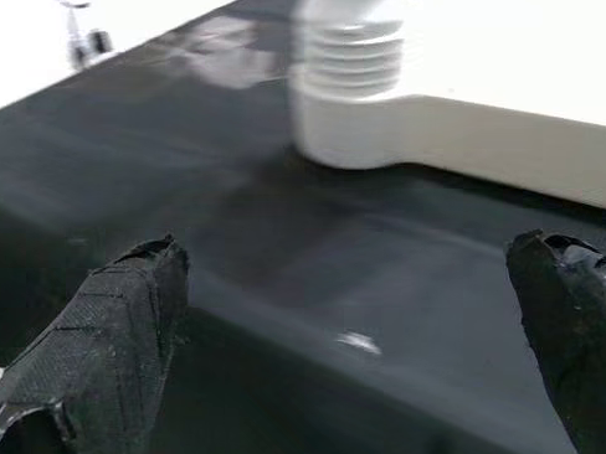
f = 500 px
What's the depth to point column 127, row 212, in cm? Approximately 18.9 cm.
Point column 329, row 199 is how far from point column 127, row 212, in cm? Looks like 7.6 cm.
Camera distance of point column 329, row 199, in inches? I'd say 7.7 in.
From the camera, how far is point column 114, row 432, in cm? 7.0 cm or so.
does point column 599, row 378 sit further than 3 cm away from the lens Yes.
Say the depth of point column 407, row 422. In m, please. 0.133 m.
